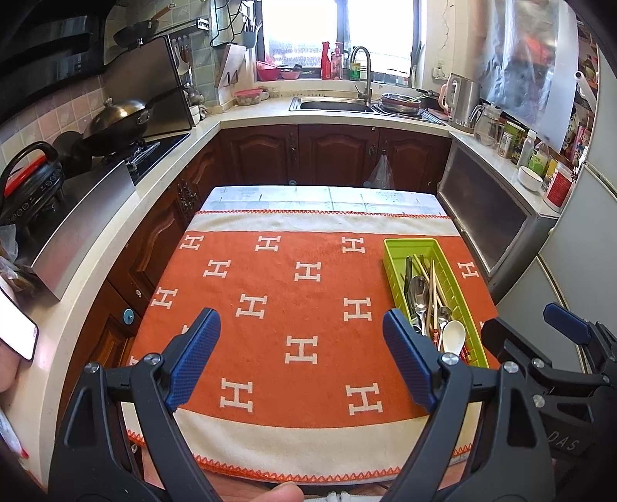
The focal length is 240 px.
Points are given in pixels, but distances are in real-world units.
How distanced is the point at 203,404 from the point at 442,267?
1.530 ft

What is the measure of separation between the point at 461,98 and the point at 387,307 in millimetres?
1183

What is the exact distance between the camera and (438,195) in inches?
41.78

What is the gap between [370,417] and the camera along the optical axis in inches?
9.66

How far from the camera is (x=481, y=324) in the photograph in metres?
0.328

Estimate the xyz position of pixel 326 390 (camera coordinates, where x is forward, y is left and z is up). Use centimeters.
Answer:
(28.0, -3.3, -20.3)

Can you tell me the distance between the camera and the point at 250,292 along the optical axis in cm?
40.1

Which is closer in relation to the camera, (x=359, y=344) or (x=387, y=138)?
(x=359, y=344)

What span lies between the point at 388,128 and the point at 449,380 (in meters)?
1.095

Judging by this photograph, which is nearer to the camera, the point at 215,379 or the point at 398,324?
the point at 398,324

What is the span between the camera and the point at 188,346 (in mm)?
83

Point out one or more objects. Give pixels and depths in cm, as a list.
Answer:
- orange cloth (293, 309): 37.8 cm

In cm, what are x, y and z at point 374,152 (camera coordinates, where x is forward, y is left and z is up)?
(101.9, -33.6, 42.2)

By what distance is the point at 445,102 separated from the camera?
39.63 inches

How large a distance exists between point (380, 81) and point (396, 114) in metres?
0.531

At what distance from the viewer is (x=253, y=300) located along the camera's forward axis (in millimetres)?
390

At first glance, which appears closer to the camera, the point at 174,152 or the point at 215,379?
the point at 215,379

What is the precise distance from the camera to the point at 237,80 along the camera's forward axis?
108.6 centimetres
